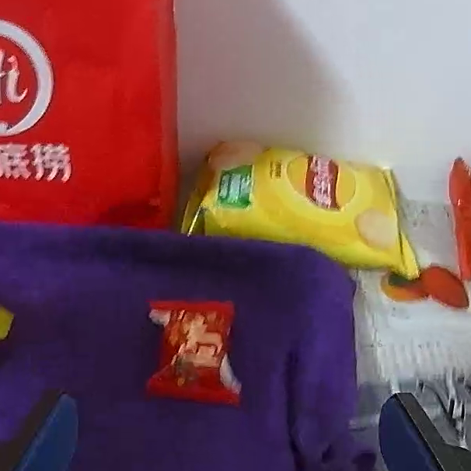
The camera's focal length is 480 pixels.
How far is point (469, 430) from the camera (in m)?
0.275
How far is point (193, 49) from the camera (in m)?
0.361
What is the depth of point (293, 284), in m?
0.332
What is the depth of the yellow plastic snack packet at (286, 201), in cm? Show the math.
Physical span ≈ 16.9 cm
Edge pixels: (198, 183), (399, 224)
Span in the image = √((399 - 198)² + (224 - 183)²) = 205 px
Distance from the camera = focal length · physical span / span in the image = 480 · 16.9 / 205 = 39.6 cm
